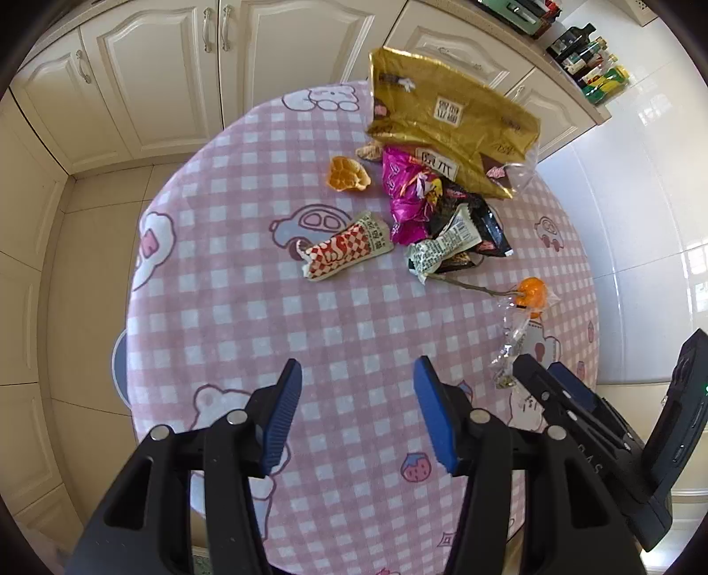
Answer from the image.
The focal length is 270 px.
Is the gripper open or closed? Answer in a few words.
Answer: It is open
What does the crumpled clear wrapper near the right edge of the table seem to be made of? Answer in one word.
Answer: Plastic
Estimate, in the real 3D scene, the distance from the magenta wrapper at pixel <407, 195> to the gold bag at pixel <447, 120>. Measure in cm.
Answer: ~6.9 centimetres
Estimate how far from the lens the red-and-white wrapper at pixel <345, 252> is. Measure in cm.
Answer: ~18.5 centimetres
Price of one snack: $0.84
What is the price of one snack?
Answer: One snack costs $0.84.
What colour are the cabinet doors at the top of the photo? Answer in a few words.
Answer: White or cream
